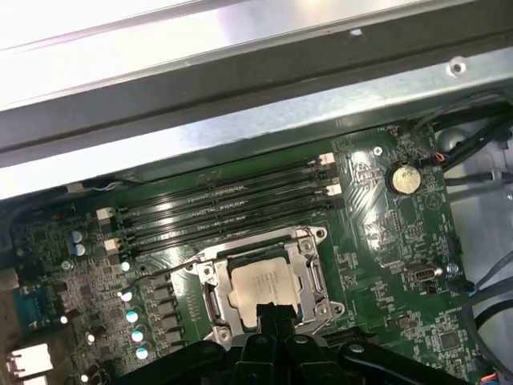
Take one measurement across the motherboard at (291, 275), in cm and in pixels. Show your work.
Real span ~ 31.0 cm
Opposite edges: (18, 319), (460, 249)
Span in the image = sqrt((460 - 18)**2 + (319 - 249)**2) = 448 px
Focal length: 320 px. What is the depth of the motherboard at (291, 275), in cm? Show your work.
Distance = focal length * real span / span in the image = 320 * 31.0 / 448 = 22.1 cm
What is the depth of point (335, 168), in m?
0.21
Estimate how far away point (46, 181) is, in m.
0.07
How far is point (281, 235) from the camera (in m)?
0.22
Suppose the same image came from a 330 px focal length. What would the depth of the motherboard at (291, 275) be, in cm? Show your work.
Distance = focal length * real span / span in the image = 330 * 31.0 / 448 = 22.8 cm
